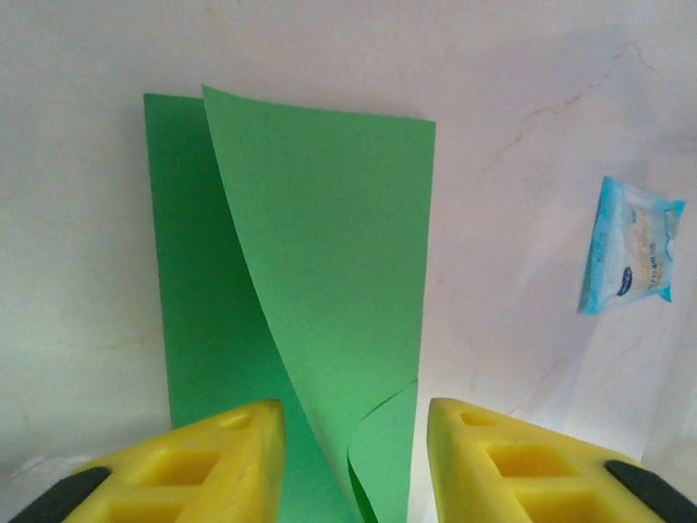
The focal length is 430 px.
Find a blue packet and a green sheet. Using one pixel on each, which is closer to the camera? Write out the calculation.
Blue packet: pixel (630, 258), depth ~ 30.8 cm
Green sheet: pixel (328, 187), depth ~ 12.4 cm
Compare the depths: 12.4 < 30.8
Closer: green sheet
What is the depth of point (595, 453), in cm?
6.6
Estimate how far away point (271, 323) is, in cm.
12.0
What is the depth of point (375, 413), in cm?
16.1
